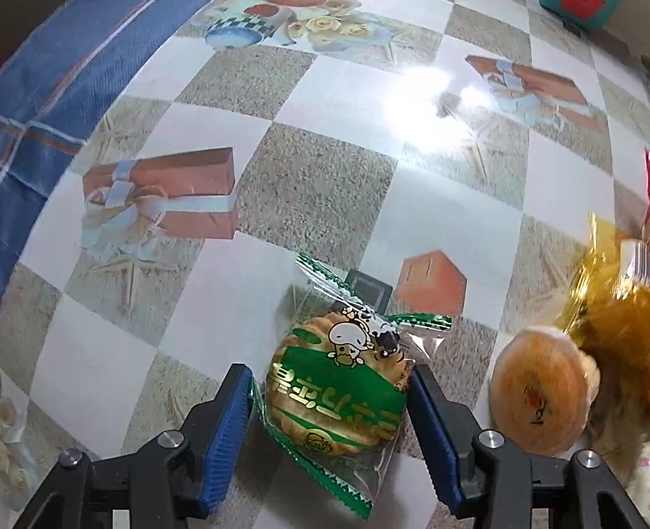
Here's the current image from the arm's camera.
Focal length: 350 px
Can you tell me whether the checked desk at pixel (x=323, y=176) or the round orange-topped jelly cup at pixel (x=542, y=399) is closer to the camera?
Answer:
The round orange-topped jelly cup sits closer.
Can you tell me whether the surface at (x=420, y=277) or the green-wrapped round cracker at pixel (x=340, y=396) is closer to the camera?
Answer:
The green-wrapped round cracker at pixel (x=340, y=396) sits closer.
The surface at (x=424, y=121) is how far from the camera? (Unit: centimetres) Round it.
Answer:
Its depth is about 17 centimetres.
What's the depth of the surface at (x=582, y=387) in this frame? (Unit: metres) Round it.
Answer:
0.09 metres from the camera.
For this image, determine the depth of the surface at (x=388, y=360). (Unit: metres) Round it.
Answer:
Roughly 0.11 metres.
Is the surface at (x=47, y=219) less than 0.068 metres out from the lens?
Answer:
no
